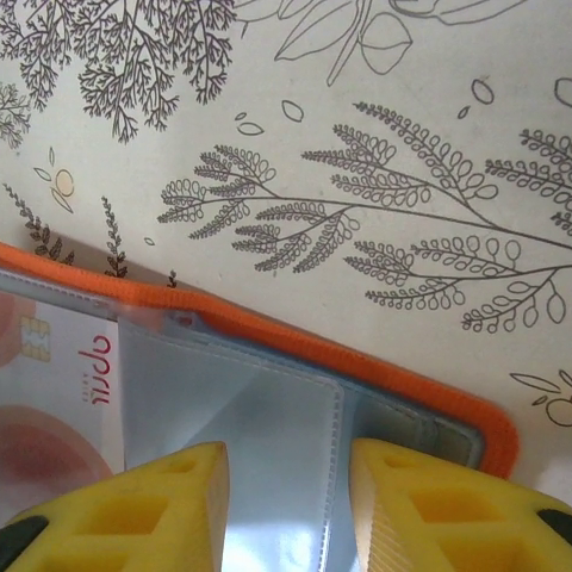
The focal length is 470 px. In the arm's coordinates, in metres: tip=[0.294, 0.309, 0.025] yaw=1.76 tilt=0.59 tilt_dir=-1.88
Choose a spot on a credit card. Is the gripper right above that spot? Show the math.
Credit card: pixel (31, 395)
Spot straight below the gripper: (297, 455)
Offset right in the picture ≈ -0.073 m
Offset up in the picture ≈ 0.003 m
Picture right, in the arm's axes = (cos(yaw), sin(yaw)) = (cos(1.76), sin(1.76)) = (-0.188, 0.982)
Picture up, in the arm's axes = (-sin(yaw), cos(yaw)) = (-0.982, -0.188)
Move = offset right · picture right + offset up · picture up = -0.073 · (-0.188, 0.982) + 0.003 · (-0.982, -0.188) = (0.011, -0.072) m
New position = tip + move = (0.294, 0.309) + (0.011, -0.072) = (0.305, 0.237) m
Length of the move = √(0.011² + (-0.072)²) = 0.073 m
Lined up (within 0.02 m)? 0.073 ≥ 0.02, so no
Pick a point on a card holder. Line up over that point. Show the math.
Card holder: pixel (375, 364)
Spot straight below the gripper: (297, 455)
Offset right in the picture ≈ 0.014 m
Offset up in the picture ≈ 0.020 m
Picture right, in the arm's axes = (cos(yaw), sin(yaw)) = (cos(1.76), sin(1.76)) = (-0.188, 0.982)
Picture up, in the arm's axes = (-sin(yaw), cos(yaw)) = (-0.982, -0.188)
Move = offset right · picture right + offset up · picture up = 0.014 · (-0.188, 0.982) + 0.020 · (-0.982, -0.188) = (-0.022, 0.010) m
New position = tip + move = (0.294, 0.309) + (-0.022, 0.010) = (0.272, 0.319) m
Length of the move = √((-0.022)² + 0.010²) = 0.024 m
Lined up to begin with (within 0.02 m)? 0.024 ≥ 0.02, so no
